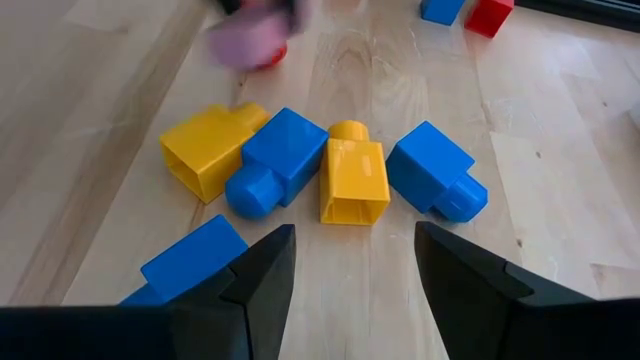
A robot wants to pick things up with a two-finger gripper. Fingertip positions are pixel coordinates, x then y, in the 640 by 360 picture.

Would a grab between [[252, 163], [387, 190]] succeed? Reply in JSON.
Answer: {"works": false, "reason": "finger_hits_object"}

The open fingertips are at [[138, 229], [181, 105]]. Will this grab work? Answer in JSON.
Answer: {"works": false, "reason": "slips"}

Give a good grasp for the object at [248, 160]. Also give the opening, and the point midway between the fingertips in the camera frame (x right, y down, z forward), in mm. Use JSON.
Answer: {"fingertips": [[326, 123], [326, 243]], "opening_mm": 83, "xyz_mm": [2, -3, 190]}

